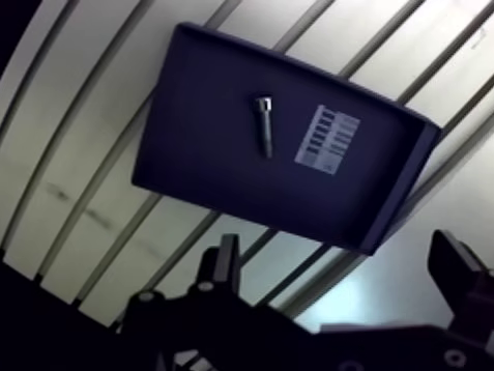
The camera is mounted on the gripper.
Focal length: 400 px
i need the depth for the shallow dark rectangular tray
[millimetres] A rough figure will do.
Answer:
312
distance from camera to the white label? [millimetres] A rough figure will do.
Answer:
302
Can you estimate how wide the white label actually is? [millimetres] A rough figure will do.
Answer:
36
